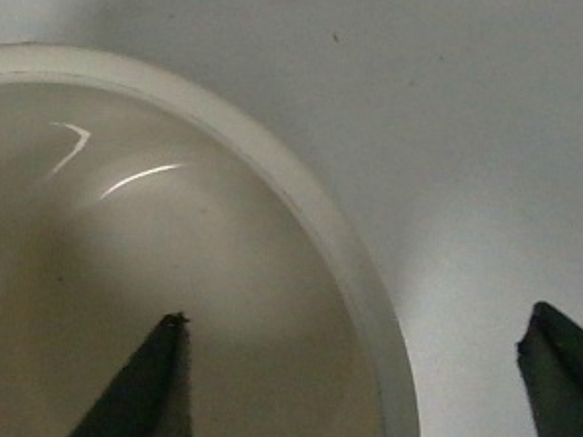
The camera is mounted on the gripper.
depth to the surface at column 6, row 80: 9 centimetres
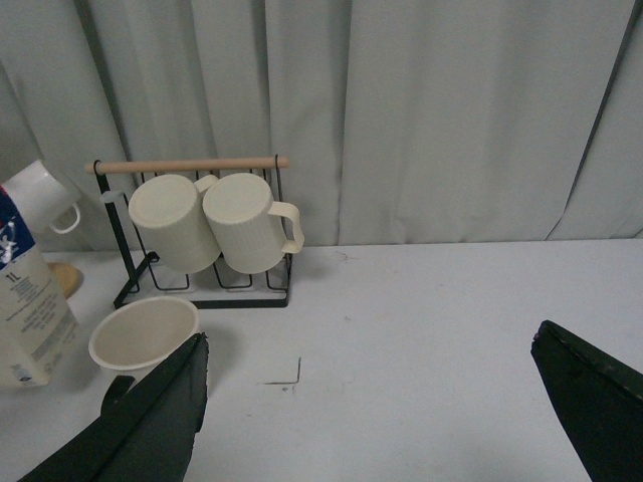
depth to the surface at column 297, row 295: 54 centimetres
